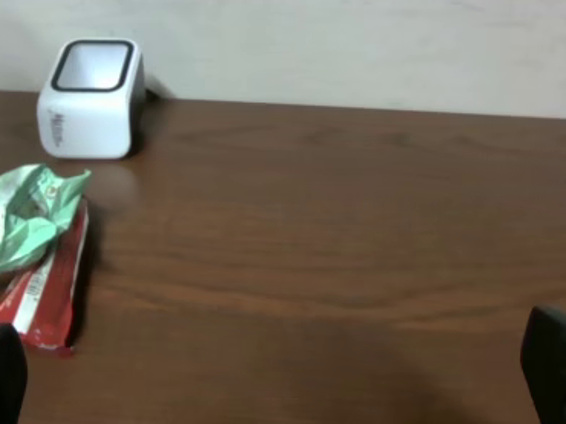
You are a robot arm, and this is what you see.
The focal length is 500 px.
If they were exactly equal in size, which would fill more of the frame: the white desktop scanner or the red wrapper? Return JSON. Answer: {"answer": "the red wrapper"}
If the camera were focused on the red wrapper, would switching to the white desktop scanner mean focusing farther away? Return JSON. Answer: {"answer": "yes"}
